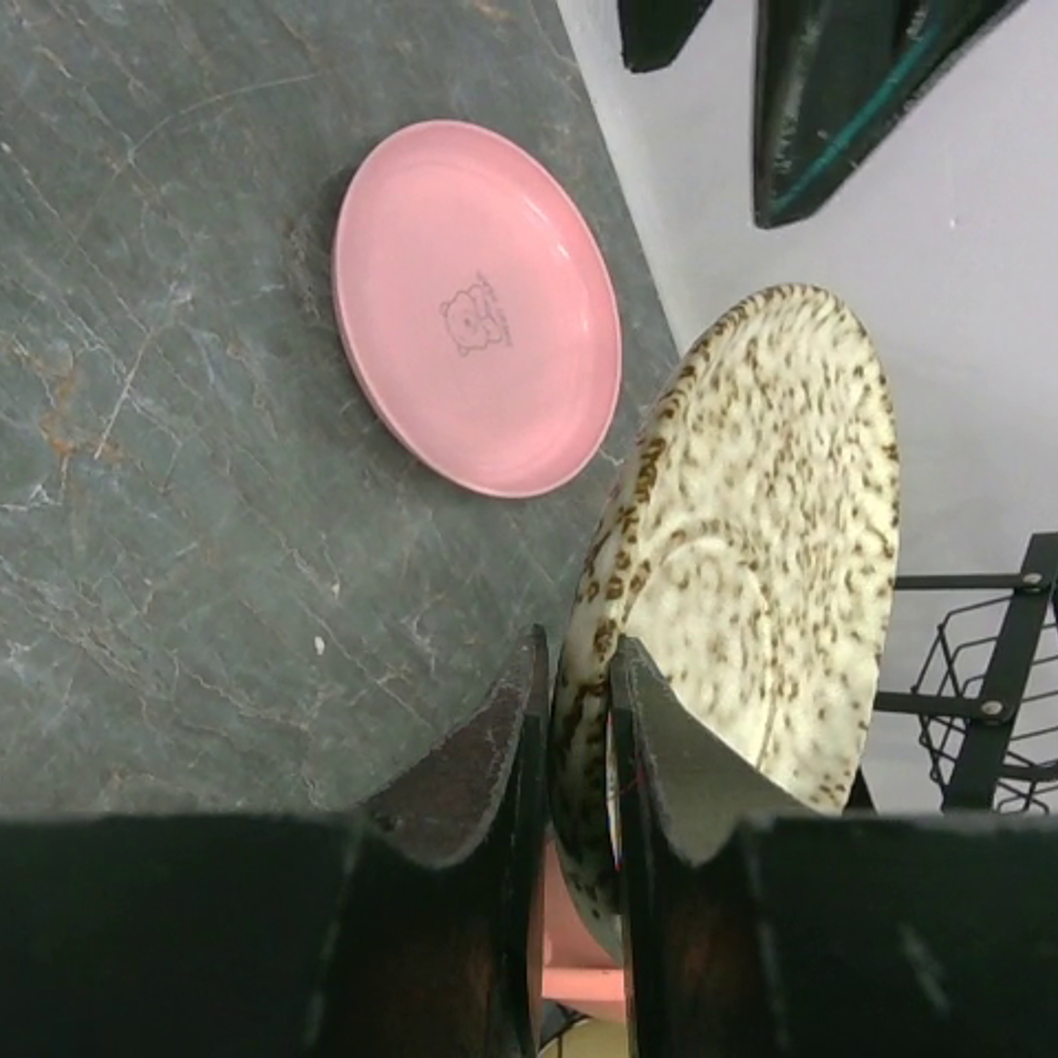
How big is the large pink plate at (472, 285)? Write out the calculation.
Real size ~ 19.6 cm
Opposite edges: (415, 127), (537, 493)
Apparent size = sqrt((537 - 415)**2 + (493 - 127)**2) = 386 px
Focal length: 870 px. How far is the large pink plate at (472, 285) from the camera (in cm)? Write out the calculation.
Distance from the camera = focal length * real size / apparent size = 870 * 19.6 / 386 = 44.2 cm
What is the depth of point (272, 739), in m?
0.375
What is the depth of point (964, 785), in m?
0.332
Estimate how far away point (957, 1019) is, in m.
0.029
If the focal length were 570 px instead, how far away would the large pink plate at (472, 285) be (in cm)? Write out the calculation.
Distance from the camera = focal length * real size / apparent size = 570 * 19.6 / 386 = 28.9 cm
